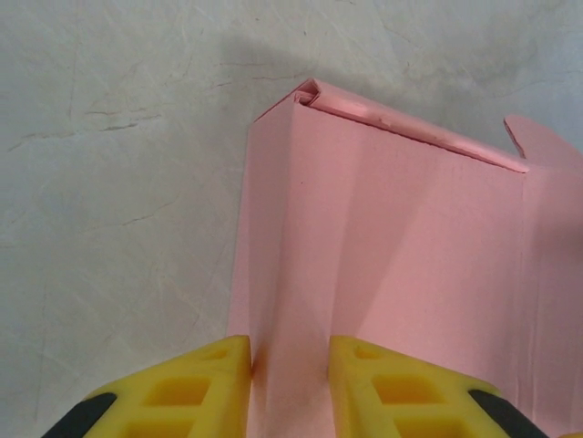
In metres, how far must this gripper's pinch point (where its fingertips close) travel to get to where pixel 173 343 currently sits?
0.040

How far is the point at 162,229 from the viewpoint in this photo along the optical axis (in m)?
0.109

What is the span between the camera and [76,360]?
0.096m

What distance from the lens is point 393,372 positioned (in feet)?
0.230

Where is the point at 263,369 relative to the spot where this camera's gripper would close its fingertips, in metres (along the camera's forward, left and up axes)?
(-0.008, 0.006, 0.000)

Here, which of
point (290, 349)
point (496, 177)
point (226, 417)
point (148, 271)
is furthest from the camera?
point (496, 177)

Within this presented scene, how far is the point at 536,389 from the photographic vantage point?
5.65 inches

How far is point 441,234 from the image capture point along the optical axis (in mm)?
115

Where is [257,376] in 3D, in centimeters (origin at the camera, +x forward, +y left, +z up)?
(8.8, 0.7, -3.9)

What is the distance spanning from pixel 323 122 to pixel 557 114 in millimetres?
273

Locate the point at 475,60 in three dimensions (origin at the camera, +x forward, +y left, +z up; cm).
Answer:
(20.8, -11.1, 9.4)

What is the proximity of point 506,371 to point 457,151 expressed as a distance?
0.289 ft

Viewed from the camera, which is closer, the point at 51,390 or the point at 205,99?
the point at 51,390

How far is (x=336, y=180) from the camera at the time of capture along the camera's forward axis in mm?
94

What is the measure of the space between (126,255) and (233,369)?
5.2 centimetres

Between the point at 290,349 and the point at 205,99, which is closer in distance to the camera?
the point at 290,349

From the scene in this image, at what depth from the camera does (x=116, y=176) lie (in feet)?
0.336

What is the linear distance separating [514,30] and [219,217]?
0.798 feet

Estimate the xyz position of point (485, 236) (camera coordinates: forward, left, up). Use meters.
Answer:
(0.128, -0.072, -0.006)

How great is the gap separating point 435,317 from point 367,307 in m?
0.031

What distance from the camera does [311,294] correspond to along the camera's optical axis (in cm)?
9.0

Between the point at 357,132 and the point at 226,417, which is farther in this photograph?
the point at 357,132

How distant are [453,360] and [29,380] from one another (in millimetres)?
127

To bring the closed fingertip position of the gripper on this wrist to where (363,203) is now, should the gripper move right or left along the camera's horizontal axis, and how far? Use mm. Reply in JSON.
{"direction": "right", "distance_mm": 21}

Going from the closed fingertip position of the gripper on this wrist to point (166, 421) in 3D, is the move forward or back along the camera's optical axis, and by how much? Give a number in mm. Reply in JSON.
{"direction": "back", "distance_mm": 35}

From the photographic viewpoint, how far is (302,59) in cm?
13.9

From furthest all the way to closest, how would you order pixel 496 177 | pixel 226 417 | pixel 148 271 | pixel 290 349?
pixel 496 177, pixel 148 271, pixel 290 349, pixel 226 417
